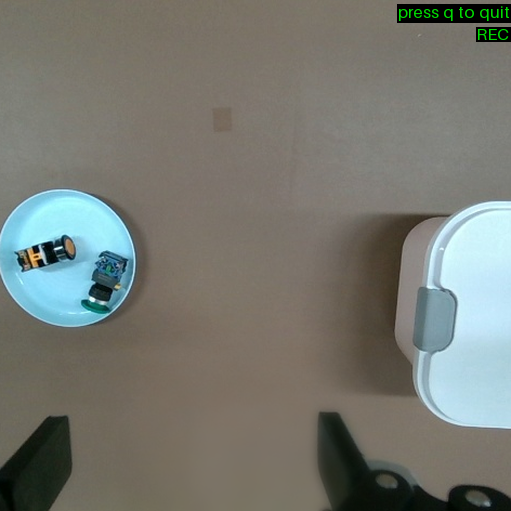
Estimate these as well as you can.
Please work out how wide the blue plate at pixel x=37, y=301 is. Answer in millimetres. About 187mm
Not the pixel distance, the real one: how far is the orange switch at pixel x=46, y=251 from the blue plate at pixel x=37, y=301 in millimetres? About 86mm
